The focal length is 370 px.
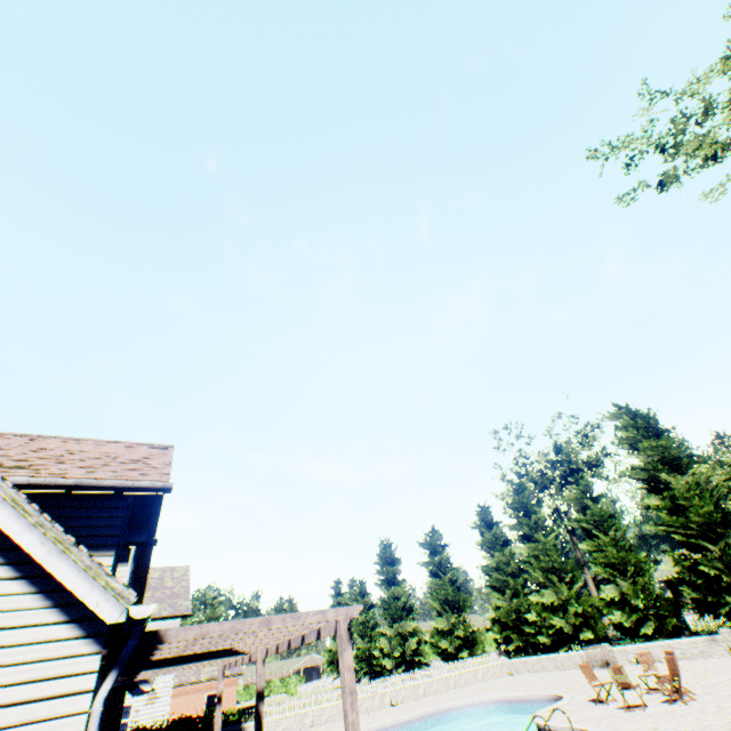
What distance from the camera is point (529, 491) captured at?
30.3m

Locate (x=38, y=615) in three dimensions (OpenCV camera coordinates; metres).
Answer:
(-3.71, 2.83, 4.14)

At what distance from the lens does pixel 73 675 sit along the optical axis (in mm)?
3986

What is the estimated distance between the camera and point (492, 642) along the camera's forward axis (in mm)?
57156

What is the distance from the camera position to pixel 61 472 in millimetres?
6059

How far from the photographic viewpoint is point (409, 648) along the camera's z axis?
37.7 meters

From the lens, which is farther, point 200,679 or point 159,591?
point 200,679

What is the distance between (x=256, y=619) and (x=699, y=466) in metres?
27.6

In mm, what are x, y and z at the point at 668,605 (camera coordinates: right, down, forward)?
(17786, 14102, 21438)

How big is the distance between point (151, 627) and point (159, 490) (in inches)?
1086

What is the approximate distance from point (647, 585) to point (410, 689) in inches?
634

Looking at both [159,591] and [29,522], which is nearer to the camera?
[29,522]

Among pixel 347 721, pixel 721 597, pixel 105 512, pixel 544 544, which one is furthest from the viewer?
pixel 544 544

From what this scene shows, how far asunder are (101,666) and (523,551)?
30.4 meters

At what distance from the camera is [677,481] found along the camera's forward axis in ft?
70.7

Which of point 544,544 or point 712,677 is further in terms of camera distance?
point 544,544

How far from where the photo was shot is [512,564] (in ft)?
100

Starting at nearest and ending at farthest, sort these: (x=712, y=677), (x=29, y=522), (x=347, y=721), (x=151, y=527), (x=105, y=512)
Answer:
(x=29, y=522)
(x=347, y=721)
(x=105, y=512)
(x=151, y=527)
(x=712, y=677)

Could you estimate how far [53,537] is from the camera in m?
4.23

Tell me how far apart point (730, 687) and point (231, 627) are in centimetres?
1659

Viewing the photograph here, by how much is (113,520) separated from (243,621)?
3051 mm

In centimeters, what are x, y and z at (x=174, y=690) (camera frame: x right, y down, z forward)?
(-1999, 3395, 3819)

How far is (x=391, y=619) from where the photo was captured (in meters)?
40.0
